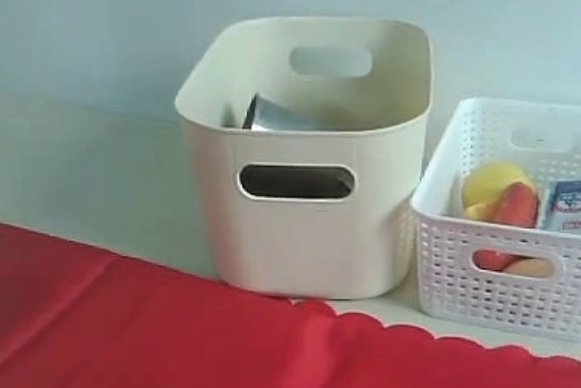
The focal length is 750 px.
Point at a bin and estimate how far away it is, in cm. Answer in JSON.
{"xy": [307, 203], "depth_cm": 51.0}
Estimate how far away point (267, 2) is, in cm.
73.2
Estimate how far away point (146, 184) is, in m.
0.740
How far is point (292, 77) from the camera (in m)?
0.712
